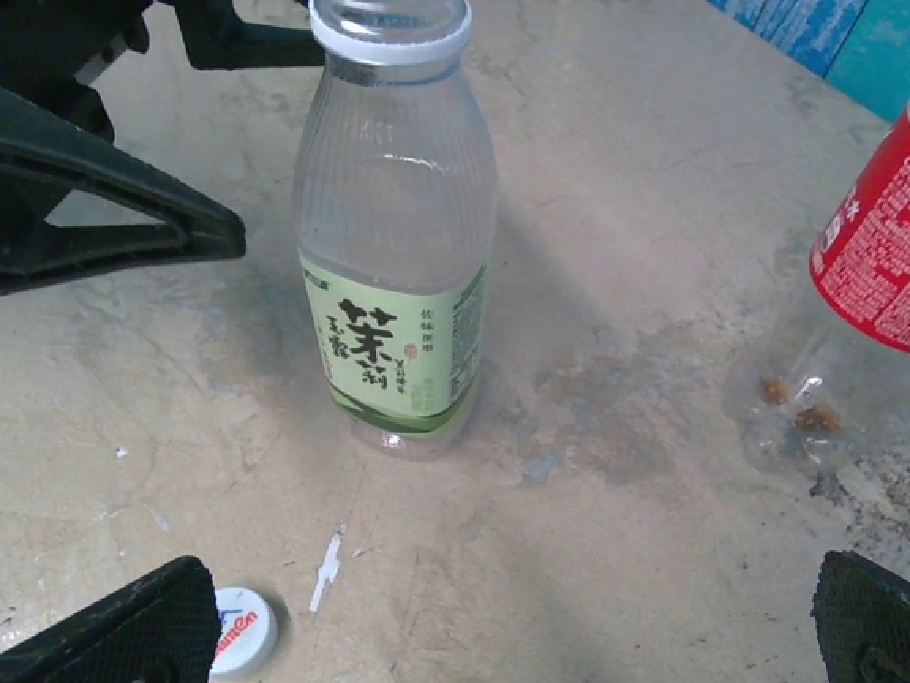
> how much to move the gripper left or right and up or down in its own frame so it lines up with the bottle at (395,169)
left by 0.033 m and up by 0.045 m
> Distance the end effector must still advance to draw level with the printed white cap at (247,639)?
0.086 m
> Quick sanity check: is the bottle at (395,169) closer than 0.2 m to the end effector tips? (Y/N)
Y
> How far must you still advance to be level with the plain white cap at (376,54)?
0.092 m
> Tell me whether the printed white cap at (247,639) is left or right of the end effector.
left
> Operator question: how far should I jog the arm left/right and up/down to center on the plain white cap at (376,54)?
left by 0.033 m and up by 0.073 m
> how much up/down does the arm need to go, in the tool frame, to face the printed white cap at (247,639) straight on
down by 0.119 m
